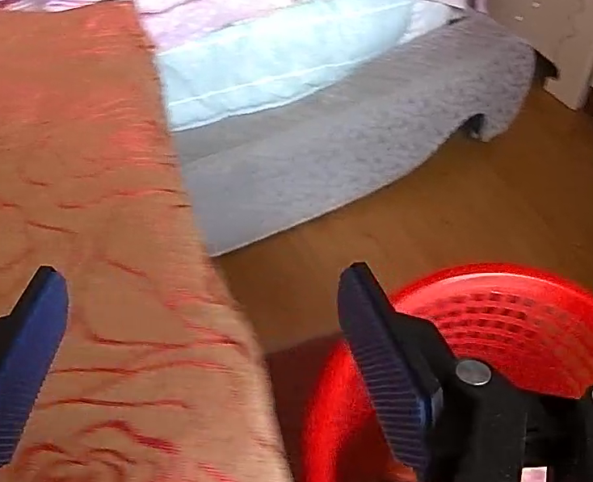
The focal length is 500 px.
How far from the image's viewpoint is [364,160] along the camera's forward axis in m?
0.961

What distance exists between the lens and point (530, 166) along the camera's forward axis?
116.9cm

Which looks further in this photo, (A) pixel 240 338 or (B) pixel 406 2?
(B) pixel 406 2

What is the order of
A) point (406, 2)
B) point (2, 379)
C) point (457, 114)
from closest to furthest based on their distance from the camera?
point (2, 379), point (406, 2), point (457, 114)

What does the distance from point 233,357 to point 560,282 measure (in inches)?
7.82

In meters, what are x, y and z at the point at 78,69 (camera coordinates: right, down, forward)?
(-0.153, -0.119, 0.313)

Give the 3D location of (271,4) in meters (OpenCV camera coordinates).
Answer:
(-0.033, -0.385, 0.751)

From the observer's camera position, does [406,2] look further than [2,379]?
Yes

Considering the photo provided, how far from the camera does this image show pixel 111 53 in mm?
331

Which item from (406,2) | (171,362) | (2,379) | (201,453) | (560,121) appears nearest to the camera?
(2,379)

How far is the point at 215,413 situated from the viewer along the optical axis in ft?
0.557

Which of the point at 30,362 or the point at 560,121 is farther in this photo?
the point at 560,121

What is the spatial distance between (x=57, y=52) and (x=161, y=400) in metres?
0.286

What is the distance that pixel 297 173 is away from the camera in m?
0.884

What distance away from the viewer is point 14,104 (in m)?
0.281

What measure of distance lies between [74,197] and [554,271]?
0.994 m

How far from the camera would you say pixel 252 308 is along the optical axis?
0.901m

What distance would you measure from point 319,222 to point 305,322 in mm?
231

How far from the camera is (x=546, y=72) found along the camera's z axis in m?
1.438

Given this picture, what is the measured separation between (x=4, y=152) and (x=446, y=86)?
882 mm

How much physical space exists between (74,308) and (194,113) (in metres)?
0.652

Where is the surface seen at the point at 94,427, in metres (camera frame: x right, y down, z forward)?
(-0.069, 0.070, 0.160)

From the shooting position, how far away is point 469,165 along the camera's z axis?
1159mm
